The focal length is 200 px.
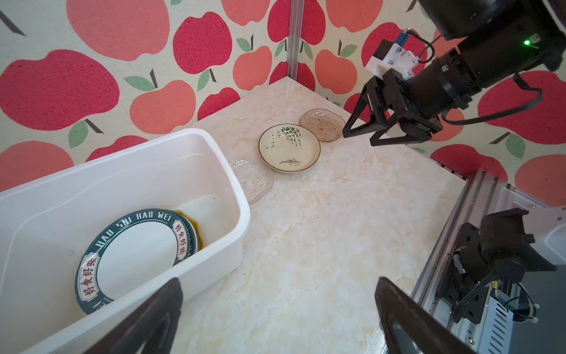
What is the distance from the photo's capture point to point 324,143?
62.2cm

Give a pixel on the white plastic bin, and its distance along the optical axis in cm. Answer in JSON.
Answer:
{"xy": [91, 184], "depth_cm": 33.2}

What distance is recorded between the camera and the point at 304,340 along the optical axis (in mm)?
339

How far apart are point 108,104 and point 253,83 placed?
46.6 cm

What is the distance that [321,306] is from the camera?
1.206ft

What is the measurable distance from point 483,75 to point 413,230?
1.154ft

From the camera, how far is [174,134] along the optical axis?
0.359 meters

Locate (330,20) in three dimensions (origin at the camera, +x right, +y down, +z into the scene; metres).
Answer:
(0.175, -0.479, 0.664)

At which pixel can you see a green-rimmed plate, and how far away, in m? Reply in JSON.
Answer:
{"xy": [134, 254], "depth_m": 0.368}

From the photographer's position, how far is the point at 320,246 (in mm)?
432

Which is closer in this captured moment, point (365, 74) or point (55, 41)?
point (55, 41)

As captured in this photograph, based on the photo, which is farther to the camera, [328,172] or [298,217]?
[328,172]

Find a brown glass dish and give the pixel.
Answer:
(322, 124)

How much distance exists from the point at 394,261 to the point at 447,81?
33.9 centimetres

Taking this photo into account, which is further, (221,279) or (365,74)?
(365,74)

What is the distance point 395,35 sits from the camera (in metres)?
0.557

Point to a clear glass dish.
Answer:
[254, 179]

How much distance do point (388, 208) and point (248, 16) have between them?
2.196 feet

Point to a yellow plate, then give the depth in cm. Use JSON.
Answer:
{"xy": [198, 232], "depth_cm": 41.2}

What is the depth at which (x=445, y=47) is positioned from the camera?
494 mm

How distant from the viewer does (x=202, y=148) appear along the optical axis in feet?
1.225

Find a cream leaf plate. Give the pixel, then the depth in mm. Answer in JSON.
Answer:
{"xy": [289, 148], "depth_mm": 602}

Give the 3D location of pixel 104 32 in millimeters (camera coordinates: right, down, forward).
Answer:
(-367, -277, 416)
